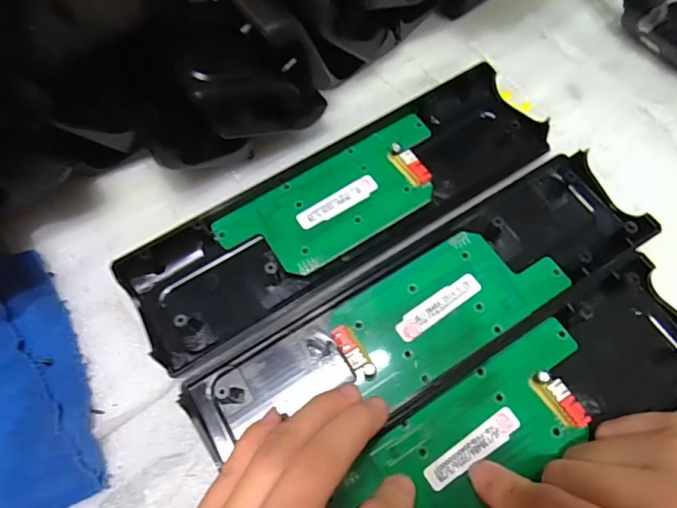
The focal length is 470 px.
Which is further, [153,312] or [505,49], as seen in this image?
[505,49]

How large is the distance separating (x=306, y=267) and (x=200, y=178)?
0.095 m

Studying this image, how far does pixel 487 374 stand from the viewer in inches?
8.82

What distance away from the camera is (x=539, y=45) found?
1.048 ft

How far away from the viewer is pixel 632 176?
273 mm

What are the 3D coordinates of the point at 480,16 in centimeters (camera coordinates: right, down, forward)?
(9.9, -16.6, 33.0)

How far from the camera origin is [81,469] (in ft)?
0.718

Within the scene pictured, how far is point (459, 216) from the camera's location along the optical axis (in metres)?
0.265

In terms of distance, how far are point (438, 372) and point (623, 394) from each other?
0.345 ft

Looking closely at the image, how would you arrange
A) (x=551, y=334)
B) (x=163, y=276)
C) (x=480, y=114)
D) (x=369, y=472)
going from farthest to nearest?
(x=480, y=114)
(x=163, y=276)
(x=551, y=334)
(x=369, y=472)

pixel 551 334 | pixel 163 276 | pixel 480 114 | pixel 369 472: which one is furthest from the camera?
pixel 480 114

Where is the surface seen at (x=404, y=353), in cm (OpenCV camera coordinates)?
(3.2, 4.8, 23.0)

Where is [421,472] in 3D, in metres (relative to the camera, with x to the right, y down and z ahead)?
(0.036, 0.096, 0.207)

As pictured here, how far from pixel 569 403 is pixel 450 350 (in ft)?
0.184

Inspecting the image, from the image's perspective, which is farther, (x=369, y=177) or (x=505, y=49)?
(x=505, y=49)

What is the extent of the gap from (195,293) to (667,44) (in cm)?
32.6

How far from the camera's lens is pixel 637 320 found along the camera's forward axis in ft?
0.804

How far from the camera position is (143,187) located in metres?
0.288

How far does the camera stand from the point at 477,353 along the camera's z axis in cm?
22.8

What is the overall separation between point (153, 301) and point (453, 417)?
0.535 feet

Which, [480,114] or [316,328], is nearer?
[316,328]

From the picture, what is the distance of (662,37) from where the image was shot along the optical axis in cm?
29.9

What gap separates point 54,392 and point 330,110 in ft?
0.732
